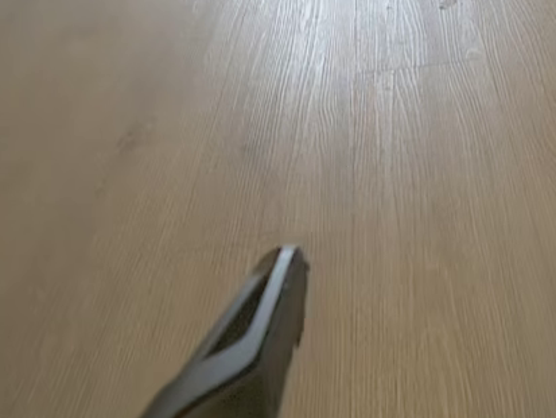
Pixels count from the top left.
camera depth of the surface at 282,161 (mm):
778
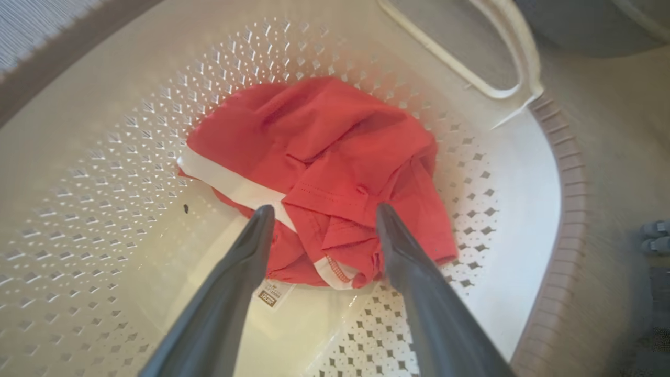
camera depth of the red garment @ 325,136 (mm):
198
